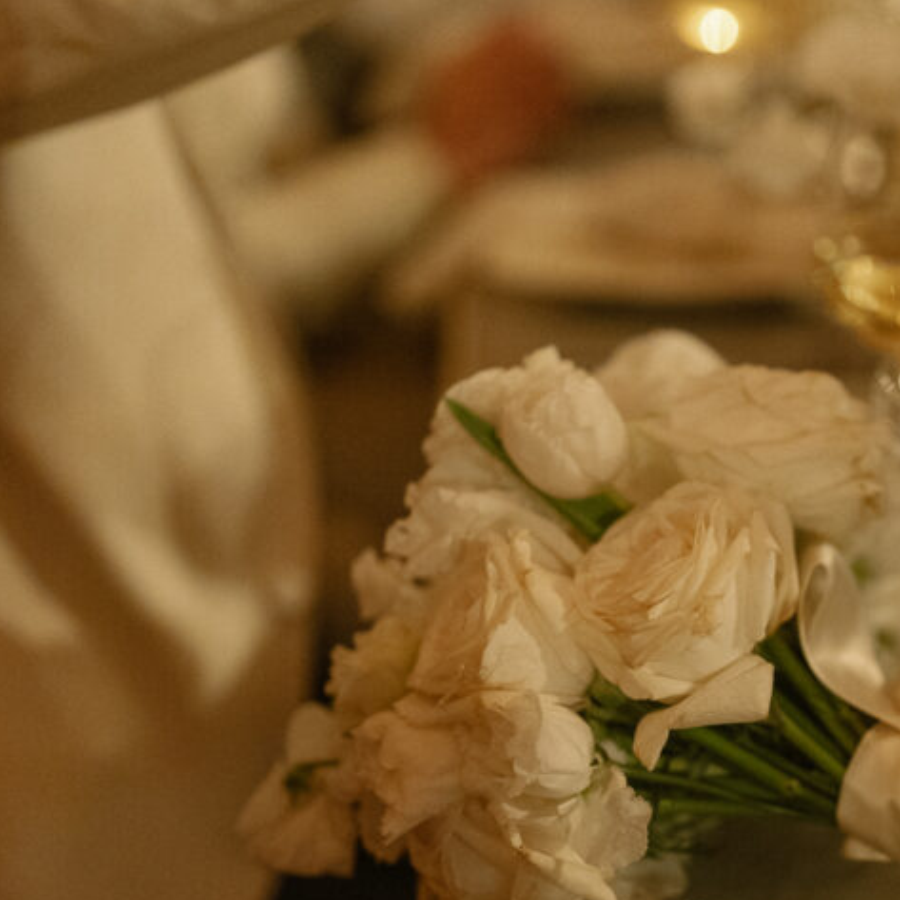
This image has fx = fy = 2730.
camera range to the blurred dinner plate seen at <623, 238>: 136 centimeters
